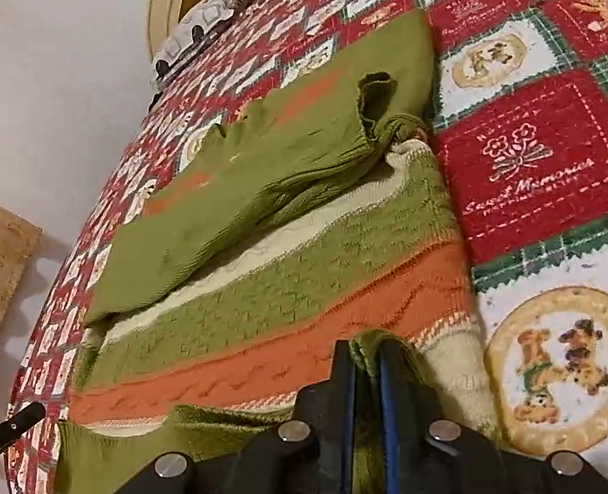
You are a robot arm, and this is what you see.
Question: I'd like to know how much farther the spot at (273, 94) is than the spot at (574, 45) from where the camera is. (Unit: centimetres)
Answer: 26.1 cm

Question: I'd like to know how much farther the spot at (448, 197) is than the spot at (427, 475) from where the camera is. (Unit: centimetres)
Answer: 9.4 cm

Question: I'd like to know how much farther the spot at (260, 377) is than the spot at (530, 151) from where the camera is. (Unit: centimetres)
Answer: 3.2 cm

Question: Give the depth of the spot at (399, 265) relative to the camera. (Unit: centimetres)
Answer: 15.5 cm

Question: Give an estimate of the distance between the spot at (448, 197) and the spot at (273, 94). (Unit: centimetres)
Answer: 32.1 cm

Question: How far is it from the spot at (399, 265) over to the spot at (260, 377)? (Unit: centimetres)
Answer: 8.5 cm

